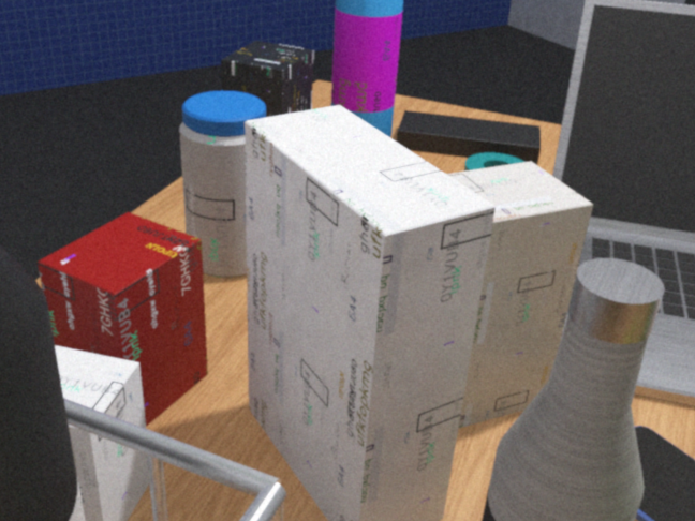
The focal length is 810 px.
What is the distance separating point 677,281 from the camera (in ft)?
2.329

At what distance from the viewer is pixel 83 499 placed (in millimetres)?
431

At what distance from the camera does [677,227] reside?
77.2 centimetres

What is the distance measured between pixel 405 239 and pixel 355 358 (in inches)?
2.96

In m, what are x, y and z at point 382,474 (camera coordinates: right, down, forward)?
(0.018, 0.114, 0.430)

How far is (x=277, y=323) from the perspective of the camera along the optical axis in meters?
0.475

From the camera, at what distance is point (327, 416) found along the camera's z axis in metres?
0.443

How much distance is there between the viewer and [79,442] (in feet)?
1.340

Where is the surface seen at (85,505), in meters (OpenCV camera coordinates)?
(-0.142, 0.132, 0.434)

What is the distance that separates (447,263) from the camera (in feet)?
1.234

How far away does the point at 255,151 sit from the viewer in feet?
1.455

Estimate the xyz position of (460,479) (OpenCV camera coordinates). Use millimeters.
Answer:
(72, 139, 513)

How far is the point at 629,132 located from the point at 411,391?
0.475m

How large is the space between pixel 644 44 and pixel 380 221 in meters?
0.523

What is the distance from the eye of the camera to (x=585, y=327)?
0.946 feet

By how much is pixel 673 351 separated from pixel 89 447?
0.437 meters

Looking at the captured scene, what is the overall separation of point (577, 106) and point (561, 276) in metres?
0.321
